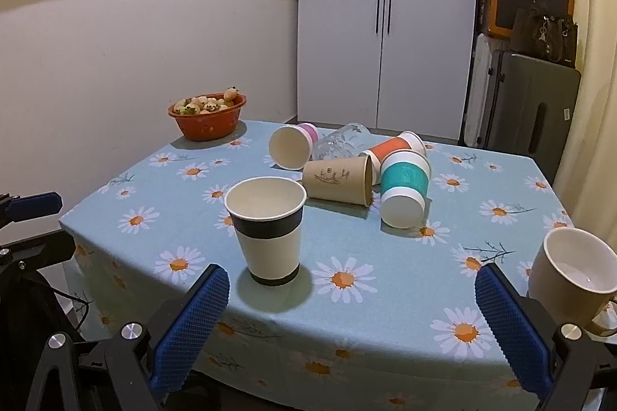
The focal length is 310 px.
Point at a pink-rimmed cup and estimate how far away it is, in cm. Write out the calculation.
Location: (293, 147)
Opposite edges: (282, 168), (300, 124)
Size in the image = sqrt((300 - 282)^2 + (168 - 124)^2) = 48 px
Real size ≈ 8.3 cm
Distance from the camera = focal length * real size / size in the image = 310 * 8.3 / 48 = 53.6 cm
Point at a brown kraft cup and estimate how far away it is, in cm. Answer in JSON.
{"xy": [338, 179], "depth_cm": 39.9}
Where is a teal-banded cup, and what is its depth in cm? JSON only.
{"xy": [403, 189], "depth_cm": 36.4}
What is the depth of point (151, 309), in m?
0.32
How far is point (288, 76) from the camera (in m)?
1.76
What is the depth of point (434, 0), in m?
1.41
